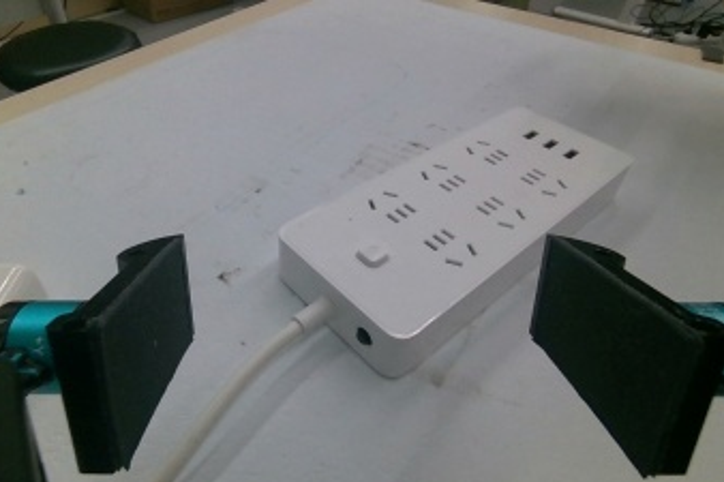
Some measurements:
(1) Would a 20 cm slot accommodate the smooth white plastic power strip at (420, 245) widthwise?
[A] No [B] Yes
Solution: [B] Yes
